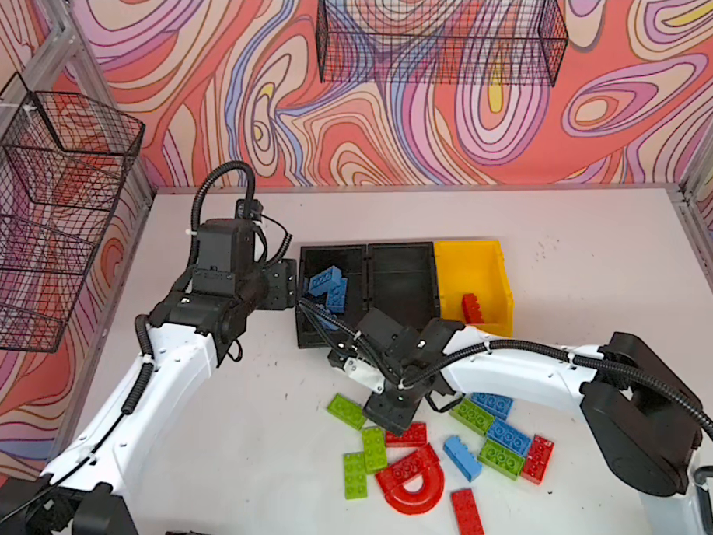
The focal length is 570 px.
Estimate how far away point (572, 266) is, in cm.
110.3
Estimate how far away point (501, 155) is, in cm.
123.0
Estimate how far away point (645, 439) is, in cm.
49.5
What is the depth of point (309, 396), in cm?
93.2
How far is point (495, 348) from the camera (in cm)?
60.7
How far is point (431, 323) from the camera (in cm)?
69.6
